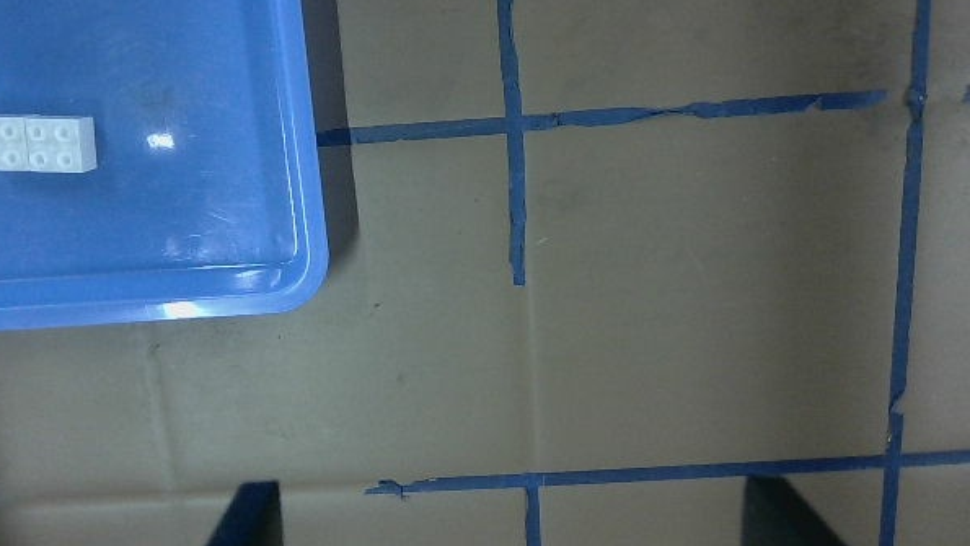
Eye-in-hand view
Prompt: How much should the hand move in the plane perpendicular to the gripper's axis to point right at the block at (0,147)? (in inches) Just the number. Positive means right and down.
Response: (-11.1, -2.7)

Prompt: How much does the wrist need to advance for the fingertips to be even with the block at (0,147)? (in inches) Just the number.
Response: 11.7

